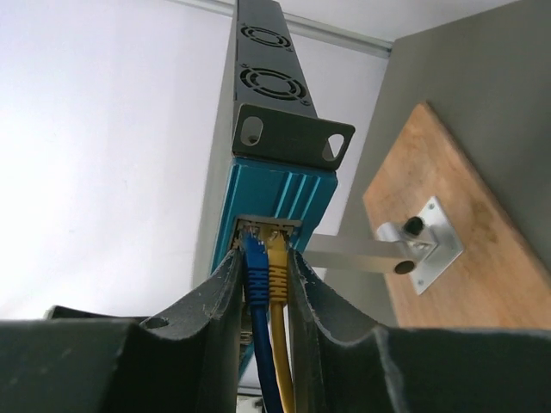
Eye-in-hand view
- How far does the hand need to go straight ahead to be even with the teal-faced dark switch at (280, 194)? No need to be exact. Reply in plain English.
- I'd say 15 millimeters.
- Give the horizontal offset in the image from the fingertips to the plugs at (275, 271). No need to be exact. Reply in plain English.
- Roughly 4 millimeters right for the plugs at (275, 271).
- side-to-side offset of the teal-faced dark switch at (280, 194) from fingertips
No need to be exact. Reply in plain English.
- For the teal-faced dark switch at (280, 194): 6 millimeters right.
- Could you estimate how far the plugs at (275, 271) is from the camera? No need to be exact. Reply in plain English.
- Estimated at 137 millimeters.
